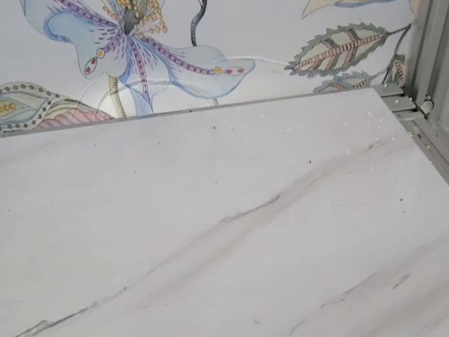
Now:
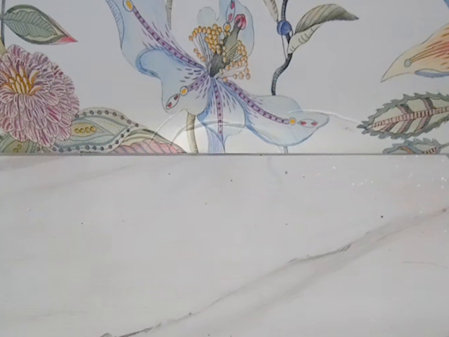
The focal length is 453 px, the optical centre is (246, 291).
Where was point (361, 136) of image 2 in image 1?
[290, 78]
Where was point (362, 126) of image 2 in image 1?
[289, 67]
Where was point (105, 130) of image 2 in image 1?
[25, 106]
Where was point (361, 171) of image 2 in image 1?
[290, 115]
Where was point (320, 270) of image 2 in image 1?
[251, 225]
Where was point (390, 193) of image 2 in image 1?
[318, 135]
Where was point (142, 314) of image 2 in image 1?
[77, 295]
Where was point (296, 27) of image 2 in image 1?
out of view
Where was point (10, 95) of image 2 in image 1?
out of view
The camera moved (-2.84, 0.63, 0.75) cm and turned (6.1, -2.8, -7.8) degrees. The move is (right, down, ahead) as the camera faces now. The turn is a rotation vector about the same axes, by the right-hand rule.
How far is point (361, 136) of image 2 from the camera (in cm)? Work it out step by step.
Same point in image 1: (290, 78)
Lens distortion: small, but non-square pixels can throw off triangulation
Estimated depth ≈ 47.6 cm
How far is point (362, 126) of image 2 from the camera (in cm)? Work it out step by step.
Same point in image 1: (289, 67)
Lens distortion: small, but non-square pixels can throw off triangulation
Estimated depth ≈ 46.9 cm
